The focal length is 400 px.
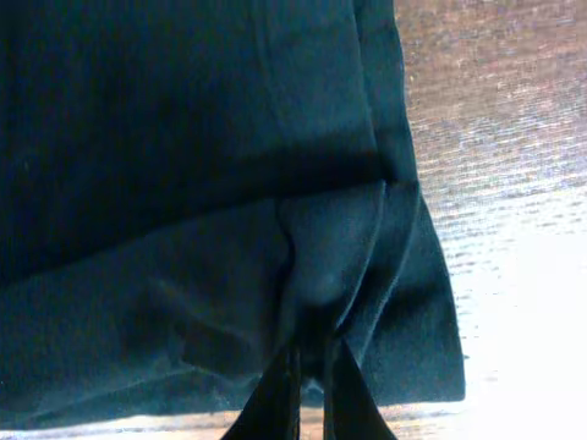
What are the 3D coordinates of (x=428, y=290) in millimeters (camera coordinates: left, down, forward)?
(-38, 20, 111)

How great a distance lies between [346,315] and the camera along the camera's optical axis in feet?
0.363

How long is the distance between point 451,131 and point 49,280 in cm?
12.7

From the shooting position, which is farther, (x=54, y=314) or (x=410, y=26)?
(x=54, y=314)

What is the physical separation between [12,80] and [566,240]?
0.527 feet

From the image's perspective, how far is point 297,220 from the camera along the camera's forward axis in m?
0.108

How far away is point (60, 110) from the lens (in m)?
0.111

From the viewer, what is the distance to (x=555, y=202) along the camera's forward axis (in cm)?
10.7

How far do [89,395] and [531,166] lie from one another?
150mm

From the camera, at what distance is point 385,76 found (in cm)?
9.9

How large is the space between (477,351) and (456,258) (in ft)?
0.104

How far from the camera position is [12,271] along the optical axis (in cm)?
12.6

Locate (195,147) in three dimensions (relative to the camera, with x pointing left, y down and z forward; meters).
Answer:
(0.027, -0.020, 0.110)

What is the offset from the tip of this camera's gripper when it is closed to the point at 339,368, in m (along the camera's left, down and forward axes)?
(-0.008, -0.005, -0.017)

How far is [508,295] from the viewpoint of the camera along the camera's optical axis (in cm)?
11.5

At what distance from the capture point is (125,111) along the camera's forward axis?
11.0 cm

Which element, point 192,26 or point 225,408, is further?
point 225,408

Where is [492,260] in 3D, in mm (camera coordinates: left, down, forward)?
(-57, 12, 113)

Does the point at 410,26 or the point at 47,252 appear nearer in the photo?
the point at 410,26

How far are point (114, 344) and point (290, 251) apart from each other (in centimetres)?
6.3

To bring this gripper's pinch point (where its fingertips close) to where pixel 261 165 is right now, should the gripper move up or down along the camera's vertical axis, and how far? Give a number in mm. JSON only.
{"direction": "up", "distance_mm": 49}

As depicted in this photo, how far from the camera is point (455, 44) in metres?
0.099

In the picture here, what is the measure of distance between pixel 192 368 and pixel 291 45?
0.098 meters

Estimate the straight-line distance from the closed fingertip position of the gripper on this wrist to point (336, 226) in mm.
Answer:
36

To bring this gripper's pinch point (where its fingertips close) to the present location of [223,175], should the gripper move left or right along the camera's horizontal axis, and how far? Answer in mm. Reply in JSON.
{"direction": "left", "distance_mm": 21}
